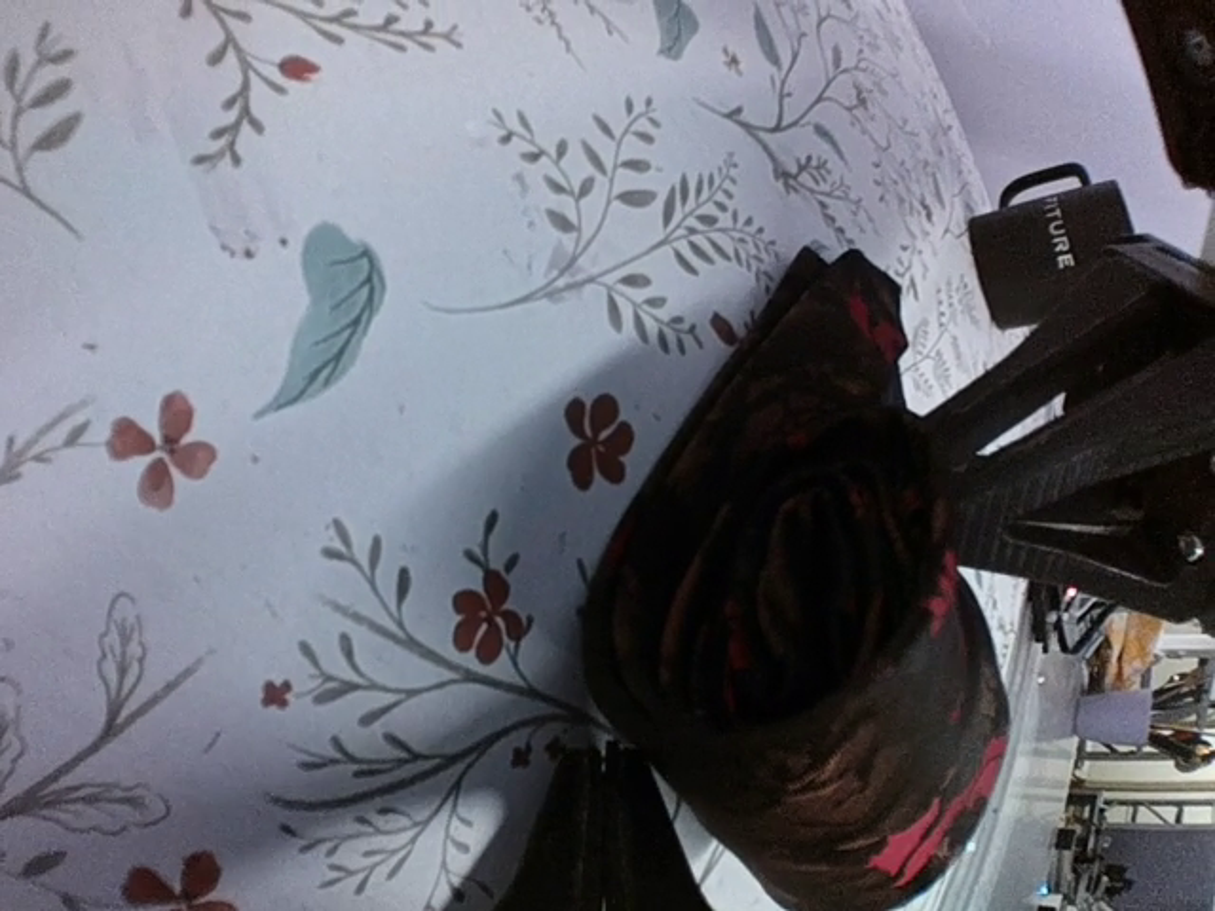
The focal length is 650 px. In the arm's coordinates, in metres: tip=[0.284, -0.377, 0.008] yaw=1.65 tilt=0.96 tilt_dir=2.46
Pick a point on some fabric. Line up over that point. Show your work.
Fabric: pixel (786, 640)
Where the gripper would land: (604, 774)
Offset right in the picture ≈ 0.014 m
Offset up in the picture ≈ 0.022 m
Picture right, in the arm's axes = (cos(yaw), sin(yaw)) = (cos(1.65), sin(1.65)) = (-0.079, 0.997)
Picture up, in the arm's axes = (-sin(yaw), cos(yaw)) = (-0.997, -0.079)
Move = offset right × picture right + offset up × picture up = 0.014 × (-0.079, 0.997) + 0.022 × (-0.997, -0.079) = (-0.023, 0.012) m
New position = tip + move = (0.284, -0.377) + (-0.023, 0.012) = (0.261, -0.365) m
Distance to move = √((-0.023)² + 0.012²) = 0.026 m
Lined up already (within 0.02 m)? 0.026 ≥ 0.02, so no
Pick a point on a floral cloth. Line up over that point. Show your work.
Floral cloth: pixel (382, 279)
Where the gripper would land: (604, 774)
Offset right in the picture ≈ -0.038 m
Offset up in the picture ≈ 0.072 m
Picture right, in the arm's axes = (cos(yaw), sin(yaw)) = (cos(1.65), sin(1.65)) = (-0.079, 0.997)
Picture up, in the arm's axes = (-sin(yaw), cos(yaw)) = (-0.997, -0.079)
Move = offset right × picture right + offset up × picture up = -0.038 × (-0.079, 0.997) + 0.072 × (-0.997, -0.079) = (-0.069, -0.044) m
New position = tip + move = (0.284, -0.377) + (-0.069, -0.044) = (0.215, -0.421) m
Distance to move = √((-0.069)² + (-0.044)²) = 0.082 m
Lined up already (within 0.02 m)? 0.082 ≥ 0.02, so no
